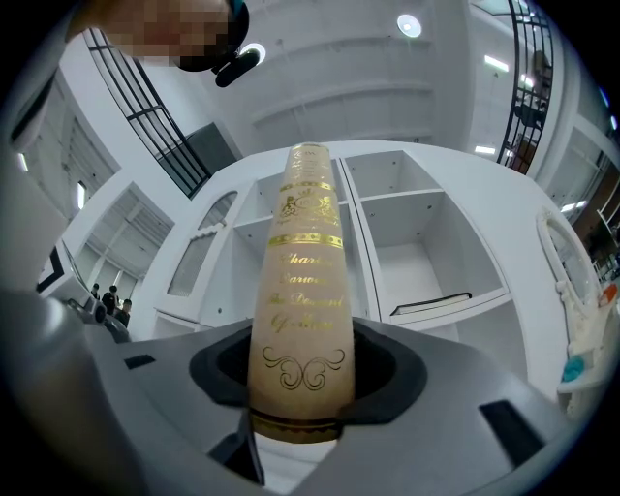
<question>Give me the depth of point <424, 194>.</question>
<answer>33.3 centimetres</answer>
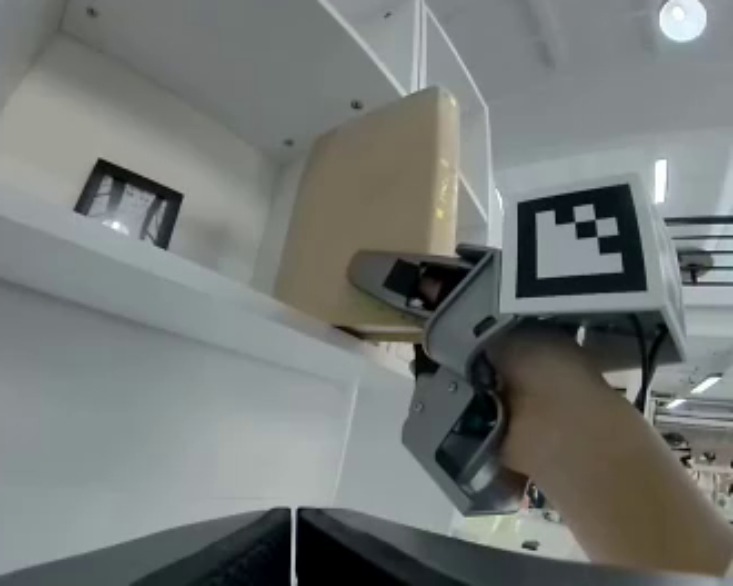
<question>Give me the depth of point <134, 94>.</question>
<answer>34.3 centimetres</answer>
